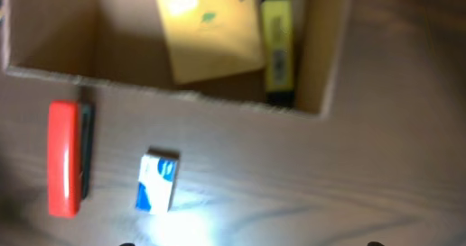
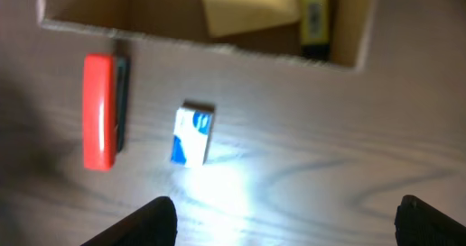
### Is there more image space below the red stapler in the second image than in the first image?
yes

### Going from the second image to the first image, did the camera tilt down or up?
up

